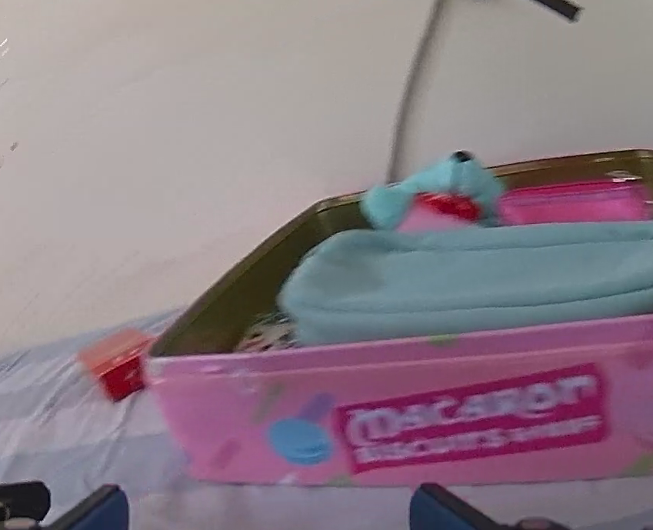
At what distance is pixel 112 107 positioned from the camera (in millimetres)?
499

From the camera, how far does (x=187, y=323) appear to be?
0.295 metres

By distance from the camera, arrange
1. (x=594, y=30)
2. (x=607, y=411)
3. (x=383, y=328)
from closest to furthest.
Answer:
(x=607, y=411)
(x=383, y=328)
(x=594, y=30)

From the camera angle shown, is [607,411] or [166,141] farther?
[166,141]

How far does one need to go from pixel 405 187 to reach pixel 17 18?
15.90 inches

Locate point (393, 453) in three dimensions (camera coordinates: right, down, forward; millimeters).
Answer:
(28, 74, 220)

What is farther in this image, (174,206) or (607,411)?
(174,206)

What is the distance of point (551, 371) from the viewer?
0.610 feet

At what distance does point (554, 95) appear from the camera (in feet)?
1.597

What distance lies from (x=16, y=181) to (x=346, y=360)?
1.515 feet

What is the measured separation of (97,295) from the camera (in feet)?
1.837

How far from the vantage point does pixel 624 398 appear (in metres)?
0.181

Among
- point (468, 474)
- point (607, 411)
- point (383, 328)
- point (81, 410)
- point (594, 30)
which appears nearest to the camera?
point (607, 411)

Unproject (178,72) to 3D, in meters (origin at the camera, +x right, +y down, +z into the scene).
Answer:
(-0.129, -0.178, 0.488)

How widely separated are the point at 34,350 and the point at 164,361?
0.407 metres

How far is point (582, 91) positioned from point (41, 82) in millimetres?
504

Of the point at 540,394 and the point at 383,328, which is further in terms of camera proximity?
the point at 383,328

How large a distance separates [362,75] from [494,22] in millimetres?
130

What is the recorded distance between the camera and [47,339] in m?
0.576

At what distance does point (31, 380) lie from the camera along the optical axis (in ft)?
1.557

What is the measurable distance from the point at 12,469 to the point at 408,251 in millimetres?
293

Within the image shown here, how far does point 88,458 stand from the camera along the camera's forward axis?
1.037 feet

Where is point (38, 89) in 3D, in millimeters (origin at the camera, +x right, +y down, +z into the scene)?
(-270, -181, 490)
